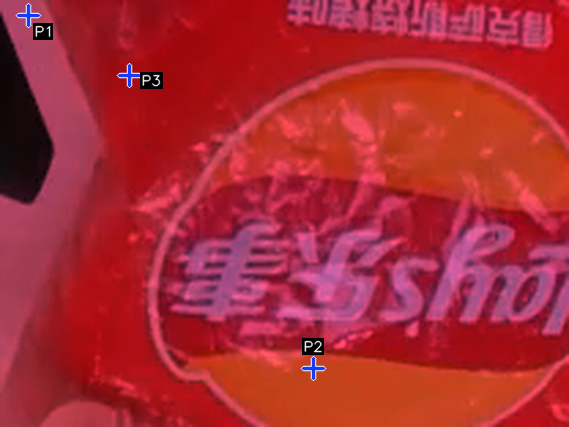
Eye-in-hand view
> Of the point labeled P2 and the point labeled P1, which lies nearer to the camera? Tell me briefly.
That's the point labeled P2.
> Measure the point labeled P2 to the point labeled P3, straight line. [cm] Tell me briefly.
Close to 6.3 cm.
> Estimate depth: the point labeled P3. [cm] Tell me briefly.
15.4 cm from the camera.
